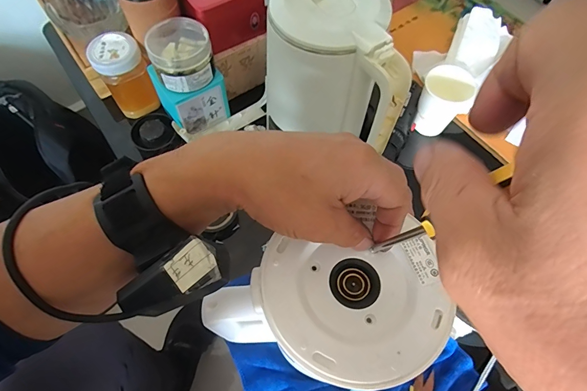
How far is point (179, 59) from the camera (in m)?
0.458
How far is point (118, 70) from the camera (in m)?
0.519
